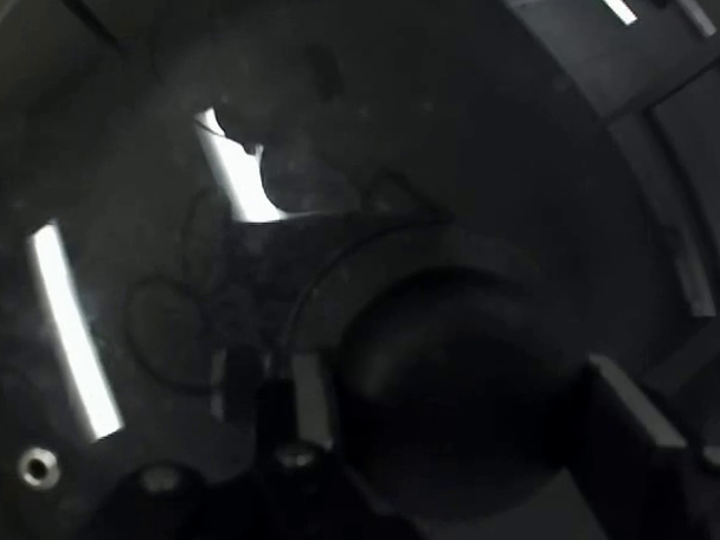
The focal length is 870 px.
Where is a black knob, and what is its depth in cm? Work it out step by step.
Pixel: (458, 340)
Endpoints: (450, 282), (477, 517)
Apparent span = sqrt((477 - 450)^2 + (517 - 282)^2) = 237 px
Physical span: about 4.4 cm
Distance = focal length * physical span / apparent span = 870 * 4.4 / 237 = 16.2 cm
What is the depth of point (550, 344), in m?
0.16
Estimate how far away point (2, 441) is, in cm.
21.3
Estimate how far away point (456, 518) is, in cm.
16.1
